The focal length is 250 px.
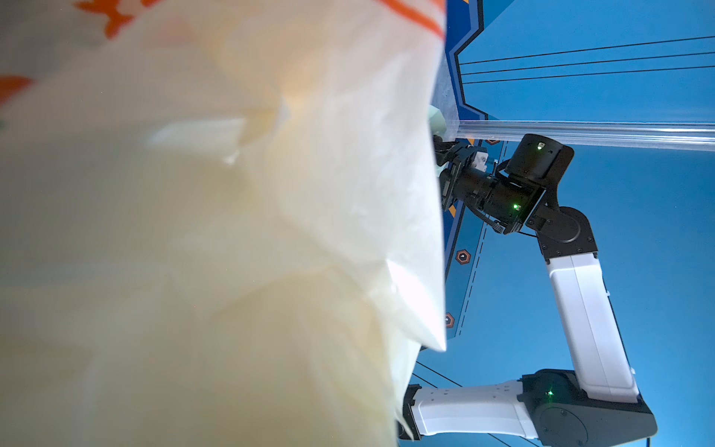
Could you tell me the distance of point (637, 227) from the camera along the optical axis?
0.63 metres

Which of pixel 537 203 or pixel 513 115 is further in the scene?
pixel 513 115

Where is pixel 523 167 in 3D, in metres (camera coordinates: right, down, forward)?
(0.245, -0.070, 0.353)

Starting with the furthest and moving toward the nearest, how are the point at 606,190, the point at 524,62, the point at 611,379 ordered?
the point at 606,190
the point at 524,62
the point at 611,379

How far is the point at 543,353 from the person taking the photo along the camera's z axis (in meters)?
0.67

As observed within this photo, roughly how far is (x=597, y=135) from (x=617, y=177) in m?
0.12

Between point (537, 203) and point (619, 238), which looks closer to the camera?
point (537, 203)

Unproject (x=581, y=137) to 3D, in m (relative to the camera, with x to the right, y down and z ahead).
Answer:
(0.641, -0.215, 0.694)

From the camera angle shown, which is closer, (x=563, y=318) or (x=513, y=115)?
(x=563, y=318)

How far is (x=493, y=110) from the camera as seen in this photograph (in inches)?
29.31

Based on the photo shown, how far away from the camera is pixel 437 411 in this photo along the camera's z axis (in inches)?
16.38

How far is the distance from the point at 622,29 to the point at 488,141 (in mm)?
418

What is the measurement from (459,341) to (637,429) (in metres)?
0.50

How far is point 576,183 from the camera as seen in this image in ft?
2.32

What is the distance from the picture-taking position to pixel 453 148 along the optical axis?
1.449 ft

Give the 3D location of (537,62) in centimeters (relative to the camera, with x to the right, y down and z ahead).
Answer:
(41.6, -32.9, 55.7)

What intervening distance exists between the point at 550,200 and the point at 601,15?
363 mm

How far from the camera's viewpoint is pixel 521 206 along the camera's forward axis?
35.1cm

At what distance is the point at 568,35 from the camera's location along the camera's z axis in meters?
0.48

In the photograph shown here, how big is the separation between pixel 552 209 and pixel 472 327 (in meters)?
0.54

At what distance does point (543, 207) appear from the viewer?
0.34m

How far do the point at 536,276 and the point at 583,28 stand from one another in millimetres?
556

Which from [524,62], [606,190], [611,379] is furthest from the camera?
[606,190]
